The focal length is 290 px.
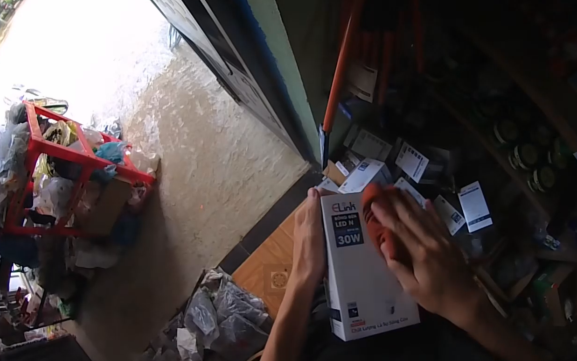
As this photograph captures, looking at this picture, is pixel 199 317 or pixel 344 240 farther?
pixel 199 317

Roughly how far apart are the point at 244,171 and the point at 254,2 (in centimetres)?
119.6

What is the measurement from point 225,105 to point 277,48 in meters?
1.188

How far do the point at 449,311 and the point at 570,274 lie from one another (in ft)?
3.353

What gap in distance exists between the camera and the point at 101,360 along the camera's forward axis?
1432mm

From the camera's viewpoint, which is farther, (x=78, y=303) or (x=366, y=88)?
(x=78, y=303)

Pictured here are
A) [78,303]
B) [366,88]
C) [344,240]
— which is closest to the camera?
[344,240]

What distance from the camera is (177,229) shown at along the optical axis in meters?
1.556

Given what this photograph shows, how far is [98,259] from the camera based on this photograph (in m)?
1.460

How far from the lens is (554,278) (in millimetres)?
739

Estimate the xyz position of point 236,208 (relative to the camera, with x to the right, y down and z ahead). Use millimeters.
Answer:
(-281, 149, 1531)

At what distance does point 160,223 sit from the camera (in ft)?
5.188

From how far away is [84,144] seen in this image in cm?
113.5

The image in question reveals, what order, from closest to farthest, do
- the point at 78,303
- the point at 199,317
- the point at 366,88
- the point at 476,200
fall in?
the point at 366,88, the point at 476,200, the point at 199,317, the point at 78,303

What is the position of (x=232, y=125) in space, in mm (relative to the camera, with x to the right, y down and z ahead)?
(-322, -318, 1615)

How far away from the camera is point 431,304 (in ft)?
0.909

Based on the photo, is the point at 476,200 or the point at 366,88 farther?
the point at 476,200

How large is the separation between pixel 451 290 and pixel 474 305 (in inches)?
1.51

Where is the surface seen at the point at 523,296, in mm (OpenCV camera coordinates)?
(1113, 513, 934)

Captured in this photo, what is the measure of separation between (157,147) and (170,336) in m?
1.124

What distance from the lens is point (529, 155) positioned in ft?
2.183

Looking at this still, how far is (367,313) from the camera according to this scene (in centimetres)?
30.1

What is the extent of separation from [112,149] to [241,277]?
967 mm
